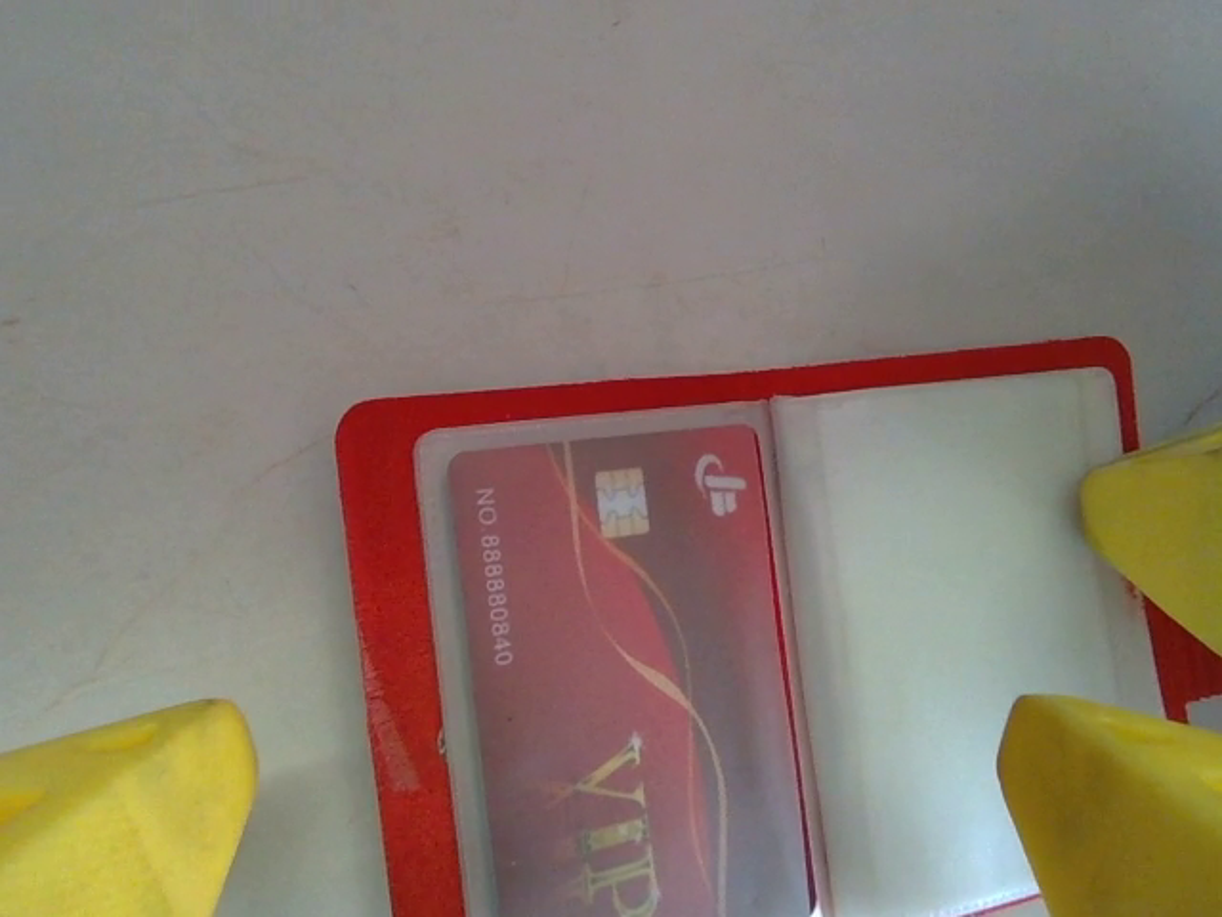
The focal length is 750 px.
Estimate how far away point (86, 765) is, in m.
0.075
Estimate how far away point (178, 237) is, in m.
0.123
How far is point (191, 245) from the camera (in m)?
0.124
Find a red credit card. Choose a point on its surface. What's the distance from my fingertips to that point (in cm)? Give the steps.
Where the fingertips would meet: pixel (624, 737), depth ≈ 9.4 cm
Red credit card: pixel (642, 793), depth ≈ 12.0 cm
Forward = object depth − fingertip depth = 12.0 − 9.4 = 2.6 cm
Right of the fingertips ≈ 0.3 cm
Down from the fingertips ≈ 1.9 cm
Straight-line distance = √(forward² + right² + down²) = √(2.6² + 0.3² + 1.9²) = 3.2 cm
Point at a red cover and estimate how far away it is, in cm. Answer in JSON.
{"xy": [379, 430], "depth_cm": 12.2}
